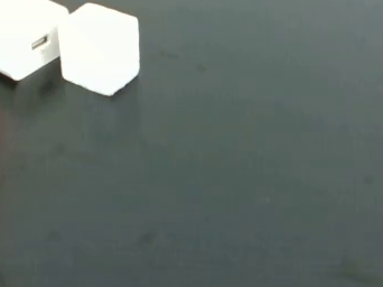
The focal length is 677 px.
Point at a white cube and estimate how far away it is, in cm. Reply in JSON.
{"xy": [100, 48], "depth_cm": 34.9}
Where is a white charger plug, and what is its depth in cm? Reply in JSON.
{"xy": [3, 27], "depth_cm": 36.4}
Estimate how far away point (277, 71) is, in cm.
38.6
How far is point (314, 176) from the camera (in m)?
0.320
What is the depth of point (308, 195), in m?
0.310
